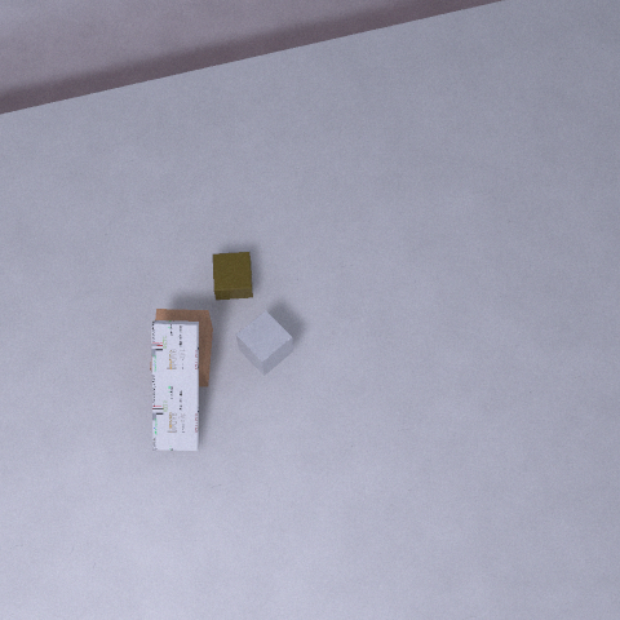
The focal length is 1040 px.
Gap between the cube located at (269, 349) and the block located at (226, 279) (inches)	1.5
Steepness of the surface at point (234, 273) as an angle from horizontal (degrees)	0
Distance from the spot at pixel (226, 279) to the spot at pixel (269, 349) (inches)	4.1
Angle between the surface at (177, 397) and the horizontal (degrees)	38
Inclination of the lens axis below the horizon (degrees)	66
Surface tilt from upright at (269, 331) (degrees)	90
